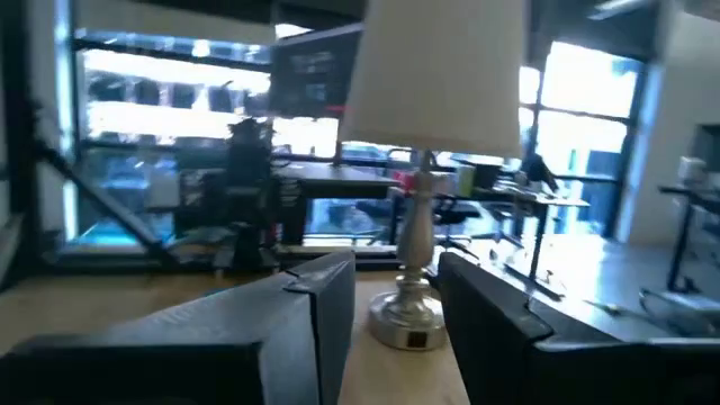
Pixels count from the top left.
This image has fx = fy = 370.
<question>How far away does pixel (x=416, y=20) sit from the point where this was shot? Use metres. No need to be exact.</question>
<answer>Approx. 0.4 metres</answer>
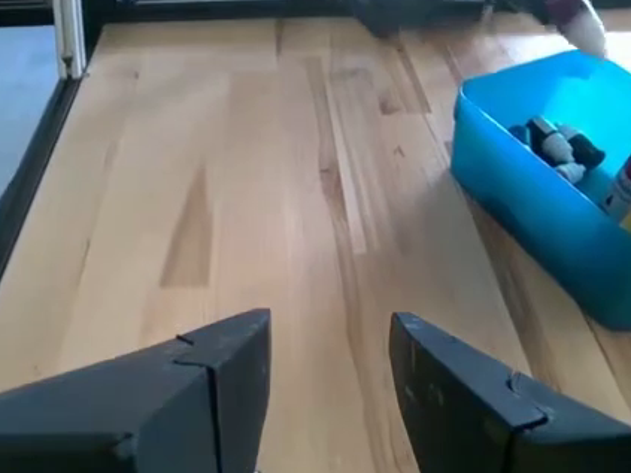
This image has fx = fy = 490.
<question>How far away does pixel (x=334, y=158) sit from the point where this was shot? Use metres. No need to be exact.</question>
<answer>Approx. 0.4 metres</answer>
